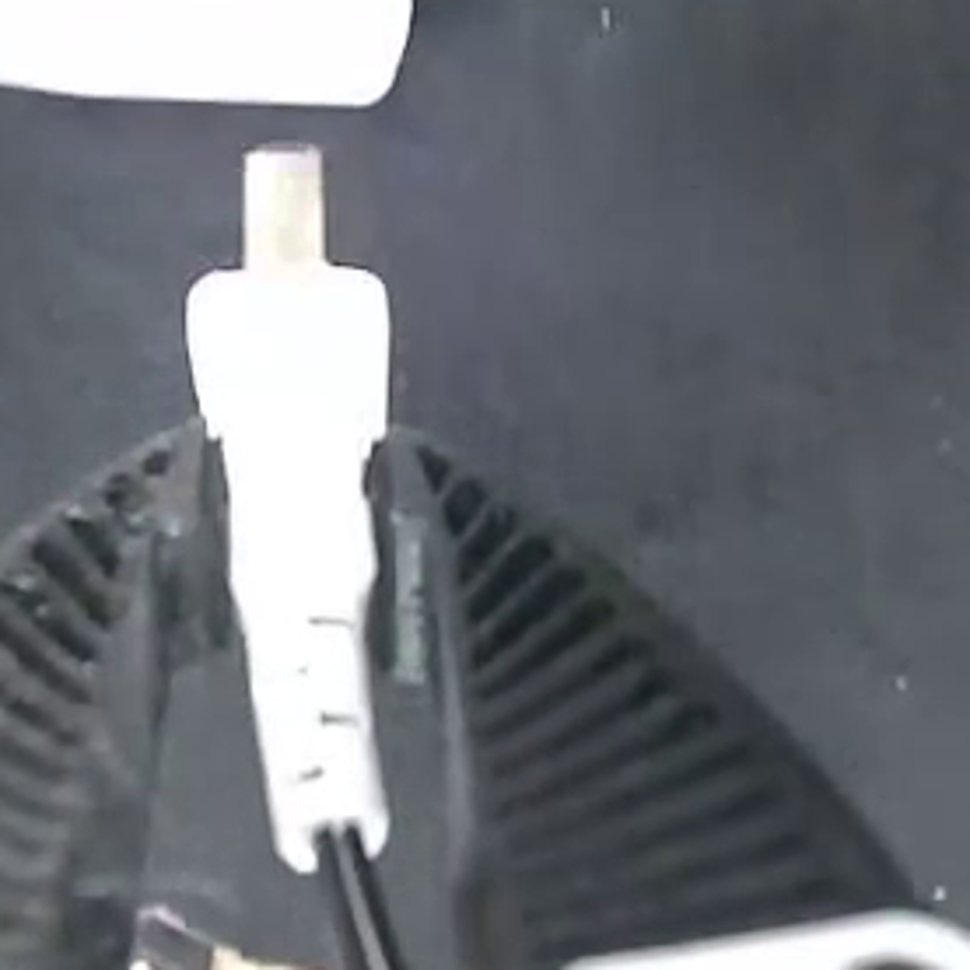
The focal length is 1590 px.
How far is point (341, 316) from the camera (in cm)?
13.1
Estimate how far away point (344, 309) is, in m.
0.132
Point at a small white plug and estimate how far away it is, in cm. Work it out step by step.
Pixel: (288, 334)
Edges: (270, 148), (337, 824)
Apparent span = √((337 − 270)² + (824 − 148)²) = 679 px
True span ≈ 5.5 cm
Distance from the camera = focal length × true span ÷ apparent span = 1590 × 5.5 ÷ 679 = 12.9 cm
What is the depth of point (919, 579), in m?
0.212
